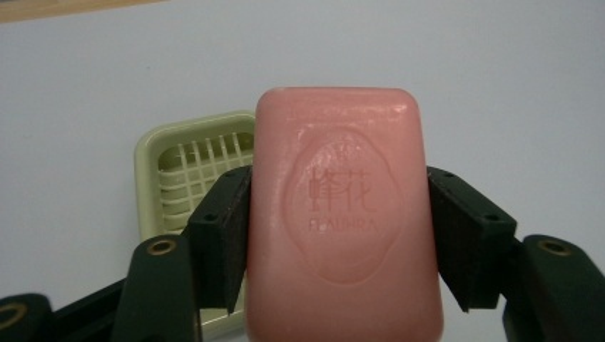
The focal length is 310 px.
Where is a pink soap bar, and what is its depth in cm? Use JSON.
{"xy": [343, 282], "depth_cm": 7.0}
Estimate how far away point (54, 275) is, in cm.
17.4
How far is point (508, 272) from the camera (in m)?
0.067
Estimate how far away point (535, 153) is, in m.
0.247
